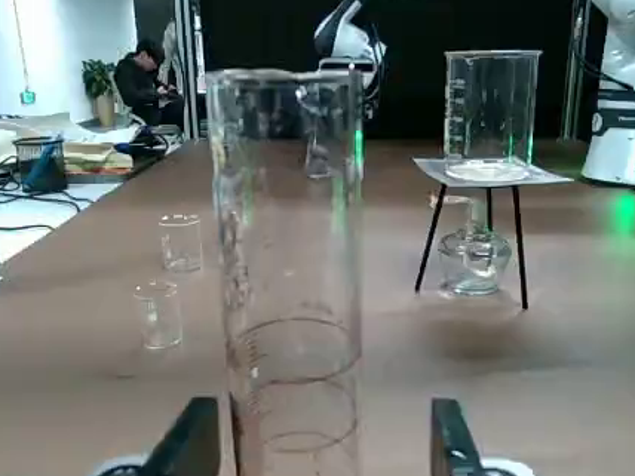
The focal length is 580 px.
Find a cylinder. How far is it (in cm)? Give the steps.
Position in the image: (287, 211)
Endpoints: (224, 325), (359, 325)
Span in pixels = 359 − 224 = 135 px
Physical span ≈ 3.0 cm
Depth = focal length × physical span / span in pixels = 580 × 3.0 / 135 = 12.9 cm
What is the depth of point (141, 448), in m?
0.368
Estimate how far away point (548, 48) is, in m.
1.676
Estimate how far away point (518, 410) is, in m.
0.410
